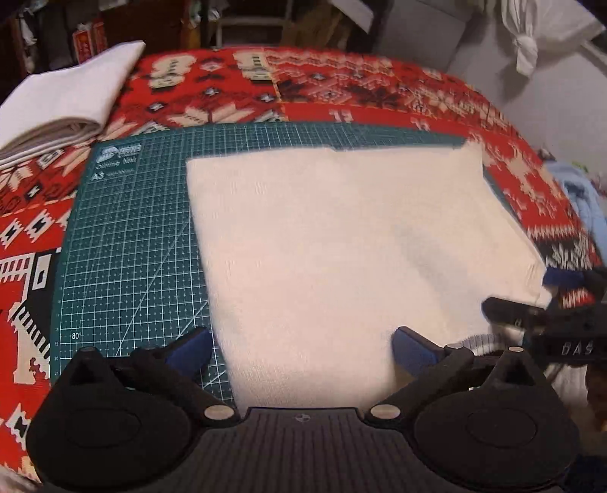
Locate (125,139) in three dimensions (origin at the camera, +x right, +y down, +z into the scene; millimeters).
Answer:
(-178, -126, 222)

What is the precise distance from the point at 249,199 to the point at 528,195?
1.239ft

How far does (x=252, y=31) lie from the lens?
51.64 inches

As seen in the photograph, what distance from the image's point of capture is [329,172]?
0.202m

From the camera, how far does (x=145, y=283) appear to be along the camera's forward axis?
16.3 centimetres

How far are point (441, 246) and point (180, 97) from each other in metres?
0.323

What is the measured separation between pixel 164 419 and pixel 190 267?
0.132 m

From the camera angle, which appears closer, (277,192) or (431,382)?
(431,382)

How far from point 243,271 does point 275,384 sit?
62 mm

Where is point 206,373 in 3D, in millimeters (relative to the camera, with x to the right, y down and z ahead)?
(-55, 62, 146)

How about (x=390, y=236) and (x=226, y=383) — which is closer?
(x=226, y=383)

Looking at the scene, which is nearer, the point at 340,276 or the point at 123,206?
the point at 340,276

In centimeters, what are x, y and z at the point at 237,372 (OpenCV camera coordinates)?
(-3.3, 5.4, 13.2)

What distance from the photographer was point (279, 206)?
6.93 inches

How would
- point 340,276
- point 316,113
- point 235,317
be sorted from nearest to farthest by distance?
point 235,317 → point 340,276 → point 316,113

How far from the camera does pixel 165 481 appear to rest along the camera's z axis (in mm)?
37

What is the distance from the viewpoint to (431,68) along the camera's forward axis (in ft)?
4.324

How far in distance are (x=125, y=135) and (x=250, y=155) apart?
0.159 metres

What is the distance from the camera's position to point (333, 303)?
0.155 metres

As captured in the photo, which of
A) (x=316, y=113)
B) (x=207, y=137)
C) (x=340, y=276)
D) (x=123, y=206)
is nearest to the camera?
(x=340, y=276)

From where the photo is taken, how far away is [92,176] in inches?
7.68

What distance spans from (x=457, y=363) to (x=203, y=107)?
321 millimetres

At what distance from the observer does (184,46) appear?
111.7 centimetres
